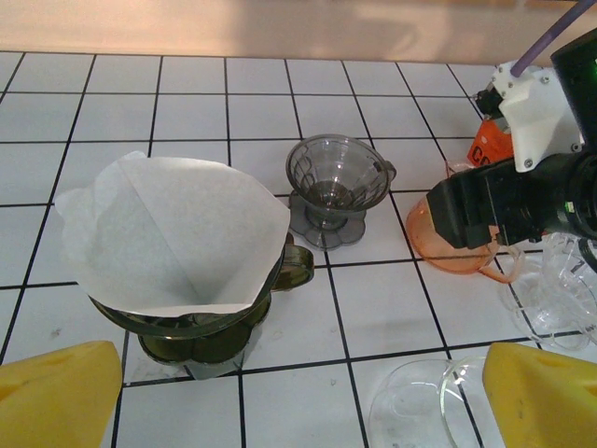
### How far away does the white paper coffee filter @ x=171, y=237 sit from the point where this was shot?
~22.5 centimeters

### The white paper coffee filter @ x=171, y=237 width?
~10.7 centimeters

